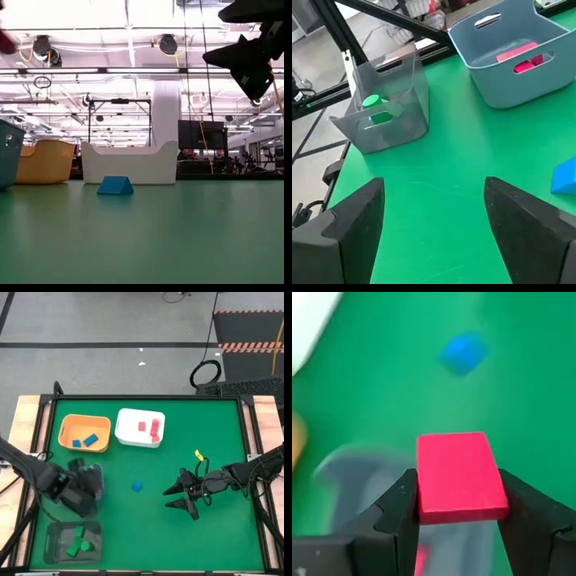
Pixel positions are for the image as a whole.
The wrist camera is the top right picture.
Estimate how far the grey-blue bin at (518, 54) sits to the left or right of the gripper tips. right: 0.113 m
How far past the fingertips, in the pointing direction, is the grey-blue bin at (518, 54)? 0.207 m
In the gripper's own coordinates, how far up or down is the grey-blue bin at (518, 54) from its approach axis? up: 0.048 m
